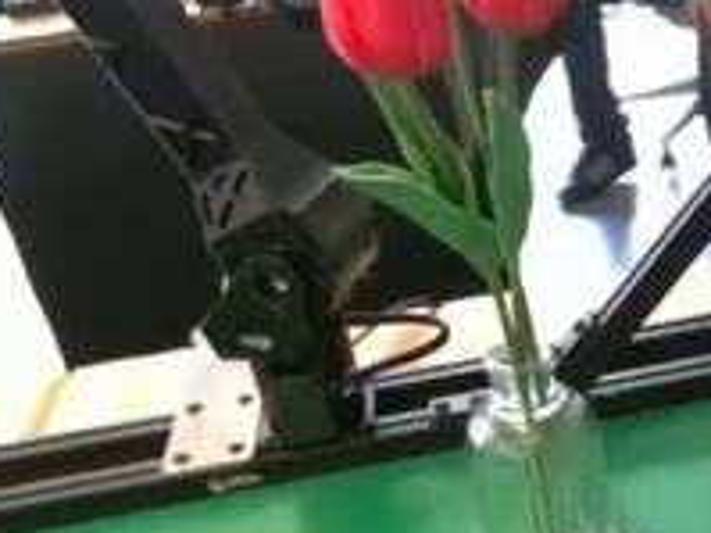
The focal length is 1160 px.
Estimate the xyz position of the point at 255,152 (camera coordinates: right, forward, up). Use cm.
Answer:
(-4.6, 62.4, 5.6)

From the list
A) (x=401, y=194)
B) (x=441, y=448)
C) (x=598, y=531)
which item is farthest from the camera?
(x=441, y=448)

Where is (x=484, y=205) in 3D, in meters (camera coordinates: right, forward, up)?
(0.044, 0.401, 0.021)

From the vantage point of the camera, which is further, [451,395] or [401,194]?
[451,395]

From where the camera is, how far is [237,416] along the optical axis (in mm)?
712

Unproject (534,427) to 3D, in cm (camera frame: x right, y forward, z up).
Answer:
(7.5, 49.4, -6.8)

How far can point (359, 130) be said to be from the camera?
6.219ft

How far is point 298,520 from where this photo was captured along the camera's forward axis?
2.095ft

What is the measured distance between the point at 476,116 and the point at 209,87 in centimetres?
27.6

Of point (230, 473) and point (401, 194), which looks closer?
point (401, 194)

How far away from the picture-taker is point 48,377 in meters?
0.855

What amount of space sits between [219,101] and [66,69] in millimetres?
1264

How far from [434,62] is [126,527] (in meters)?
0.401

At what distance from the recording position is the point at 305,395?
2.191 feet

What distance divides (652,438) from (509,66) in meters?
0.334

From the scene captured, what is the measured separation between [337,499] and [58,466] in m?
0.178

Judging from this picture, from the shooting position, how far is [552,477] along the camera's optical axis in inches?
19.60

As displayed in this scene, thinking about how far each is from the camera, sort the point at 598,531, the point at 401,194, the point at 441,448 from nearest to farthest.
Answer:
1. the point at 401,194
2. the point at 598,531
3. the point at 441,448

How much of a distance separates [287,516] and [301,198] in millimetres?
171

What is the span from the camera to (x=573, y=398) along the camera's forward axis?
50.2 cm

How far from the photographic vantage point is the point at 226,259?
2.085ft

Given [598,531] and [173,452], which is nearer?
[598,531]

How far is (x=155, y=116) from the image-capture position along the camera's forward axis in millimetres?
629
